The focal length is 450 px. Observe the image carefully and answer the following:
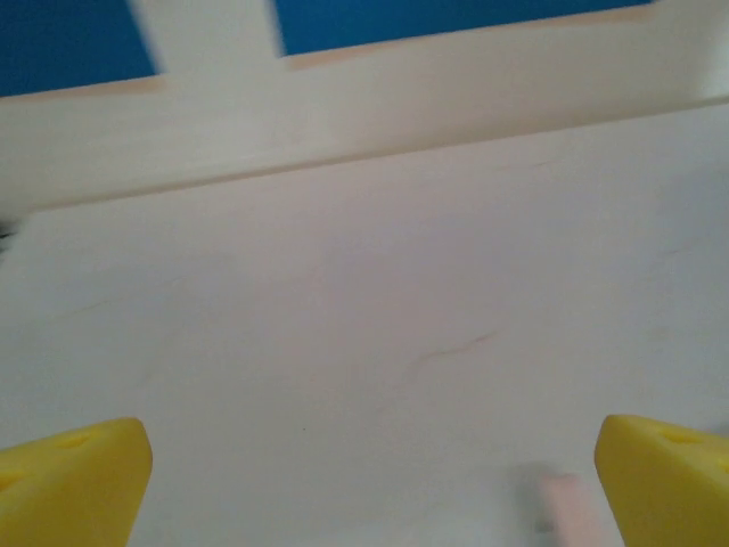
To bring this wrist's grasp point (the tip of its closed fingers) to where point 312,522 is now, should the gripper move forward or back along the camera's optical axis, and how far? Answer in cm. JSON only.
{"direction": "forward", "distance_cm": 17.8}

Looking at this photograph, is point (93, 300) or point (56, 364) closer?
point (56, 364)

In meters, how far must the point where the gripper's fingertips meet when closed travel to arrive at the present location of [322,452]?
0.227

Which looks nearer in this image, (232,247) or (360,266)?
(360,266)

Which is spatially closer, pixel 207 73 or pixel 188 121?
pixel 207 73

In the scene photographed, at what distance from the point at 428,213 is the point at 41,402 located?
0.380 meters

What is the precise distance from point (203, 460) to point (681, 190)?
20.12 inches

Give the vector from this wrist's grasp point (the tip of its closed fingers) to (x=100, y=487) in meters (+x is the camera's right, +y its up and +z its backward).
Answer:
(-0.049, -0.003, 0.014)

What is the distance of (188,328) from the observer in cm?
38.8

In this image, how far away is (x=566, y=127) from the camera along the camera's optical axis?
1.934ft

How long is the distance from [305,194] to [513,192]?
22.9cm

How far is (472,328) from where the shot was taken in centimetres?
36.1

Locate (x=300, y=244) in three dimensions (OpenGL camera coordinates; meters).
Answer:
(-0.066, 0.029, -0.453)

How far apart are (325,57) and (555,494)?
46.1cm

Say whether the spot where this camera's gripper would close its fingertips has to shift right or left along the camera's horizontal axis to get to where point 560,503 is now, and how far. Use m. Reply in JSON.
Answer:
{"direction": "right", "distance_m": 0.108}

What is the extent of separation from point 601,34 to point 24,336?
0.682 m

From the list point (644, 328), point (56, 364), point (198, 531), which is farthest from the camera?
point (56, 364)

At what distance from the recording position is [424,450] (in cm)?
29.6

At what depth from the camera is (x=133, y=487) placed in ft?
0.294

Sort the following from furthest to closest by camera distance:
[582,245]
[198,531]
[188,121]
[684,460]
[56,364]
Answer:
[188,121] > [582,245] > [56,364] > [198,531] > [684,460]

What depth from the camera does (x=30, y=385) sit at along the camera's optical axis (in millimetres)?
361

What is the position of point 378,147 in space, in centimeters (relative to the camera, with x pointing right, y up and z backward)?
(1.7, 16.1, -57.6)

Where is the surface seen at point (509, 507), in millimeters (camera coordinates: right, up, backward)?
(87, -142, -268)

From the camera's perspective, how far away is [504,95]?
552mm

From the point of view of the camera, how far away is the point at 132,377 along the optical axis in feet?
1.171

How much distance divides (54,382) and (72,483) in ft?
1.175

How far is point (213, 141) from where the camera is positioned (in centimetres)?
54.2
